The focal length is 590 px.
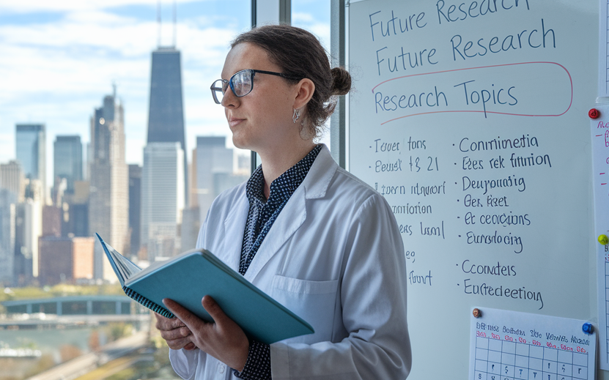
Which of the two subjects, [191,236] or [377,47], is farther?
[191,236]

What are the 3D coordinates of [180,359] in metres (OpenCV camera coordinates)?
(-0.27, 0.36, 1.25)

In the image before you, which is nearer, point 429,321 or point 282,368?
point 282,368

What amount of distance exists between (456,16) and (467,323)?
86 cm

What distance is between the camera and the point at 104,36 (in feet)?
10.7

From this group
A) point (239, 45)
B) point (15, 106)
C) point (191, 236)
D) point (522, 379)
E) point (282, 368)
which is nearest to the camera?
point (282, 368)

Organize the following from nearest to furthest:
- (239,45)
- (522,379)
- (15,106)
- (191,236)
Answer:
1. (239,45)
2. (522,379)
3. (15,106)
4. (191,236)

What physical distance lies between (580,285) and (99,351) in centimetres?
234

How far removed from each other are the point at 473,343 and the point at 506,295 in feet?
0.53

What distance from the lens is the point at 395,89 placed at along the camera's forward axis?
183 centimetres

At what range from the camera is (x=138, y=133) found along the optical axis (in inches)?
115

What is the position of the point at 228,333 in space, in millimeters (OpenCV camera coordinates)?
(-123, 231, 945)

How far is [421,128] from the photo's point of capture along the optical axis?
1.77m

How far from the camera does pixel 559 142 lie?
1.52 m

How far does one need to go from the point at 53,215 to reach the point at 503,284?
5.88ft

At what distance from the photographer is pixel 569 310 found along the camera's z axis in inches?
58.3

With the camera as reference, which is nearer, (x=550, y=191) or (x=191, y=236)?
(x=550, y=191)

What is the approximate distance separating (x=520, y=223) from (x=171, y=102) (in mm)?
1839

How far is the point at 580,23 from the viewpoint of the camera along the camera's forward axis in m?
1.49

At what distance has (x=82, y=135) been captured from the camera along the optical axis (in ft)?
9.32

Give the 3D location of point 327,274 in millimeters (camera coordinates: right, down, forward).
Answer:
(44, 163, 1145)

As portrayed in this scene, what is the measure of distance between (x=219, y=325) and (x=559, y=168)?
39.2 inches

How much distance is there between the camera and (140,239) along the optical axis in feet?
9.62
